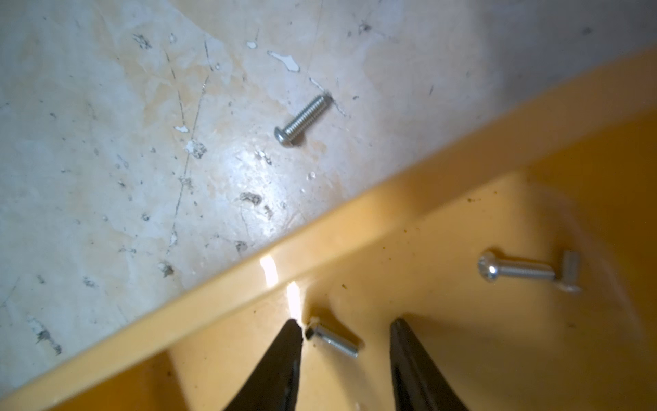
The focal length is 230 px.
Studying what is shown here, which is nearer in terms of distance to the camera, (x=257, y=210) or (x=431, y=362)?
(x=431, y=362)

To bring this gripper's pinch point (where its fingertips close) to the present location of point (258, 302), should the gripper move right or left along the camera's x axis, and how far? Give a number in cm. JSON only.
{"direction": "left", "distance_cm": 3.8}

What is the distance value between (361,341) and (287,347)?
35 mm

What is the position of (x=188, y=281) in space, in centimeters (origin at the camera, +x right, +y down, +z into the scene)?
(-6.9, 3.5, 11.1)

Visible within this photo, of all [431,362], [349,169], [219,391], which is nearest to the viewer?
[431,362]

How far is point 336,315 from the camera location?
9.8 cm

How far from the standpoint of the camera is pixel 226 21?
9.3 centimetres

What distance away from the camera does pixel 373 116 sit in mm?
88

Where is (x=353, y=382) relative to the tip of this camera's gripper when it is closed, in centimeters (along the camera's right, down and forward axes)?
(0.5, 2.2, 0.6)

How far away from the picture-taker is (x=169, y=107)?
10.1 cm

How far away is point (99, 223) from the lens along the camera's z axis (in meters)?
0.115

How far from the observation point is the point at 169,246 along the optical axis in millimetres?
110

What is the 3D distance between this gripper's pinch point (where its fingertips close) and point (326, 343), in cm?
1.1

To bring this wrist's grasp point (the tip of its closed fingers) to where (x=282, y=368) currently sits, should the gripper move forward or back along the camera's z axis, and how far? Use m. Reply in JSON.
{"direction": "back", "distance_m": 0.024}

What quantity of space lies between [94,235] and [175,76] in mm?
87

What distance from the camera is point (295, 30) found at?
89 mm

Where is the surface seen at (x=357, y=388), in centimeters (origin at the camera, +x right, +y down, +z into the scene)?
(1.1, 7.5, 10.0)

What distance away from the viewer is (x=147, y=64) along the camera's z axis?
101 millimetres

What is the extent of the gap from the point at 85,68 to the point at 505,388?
0.729 feet

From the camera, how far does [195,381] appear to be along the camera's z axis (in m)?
0.115

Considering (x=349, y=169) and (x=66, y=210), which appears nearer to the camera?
(x=349, y=169)

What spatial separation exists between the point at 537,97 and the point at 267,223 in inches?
4.25

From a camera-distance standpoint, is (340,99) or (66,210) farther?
(66,210)

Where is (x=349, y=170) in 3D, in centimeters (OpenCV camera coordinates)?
(0.7, -1.2, 9.2)

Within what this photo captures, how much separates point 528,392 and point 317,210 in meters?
0.105

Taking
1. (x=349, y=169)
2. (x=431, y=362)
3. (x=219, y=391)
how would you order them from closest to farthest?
1. (x=431, y=362)
2. (x=349, y=169)
3. (x=219, y=391)

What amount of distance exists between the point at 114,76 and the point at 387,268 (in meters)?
0.144
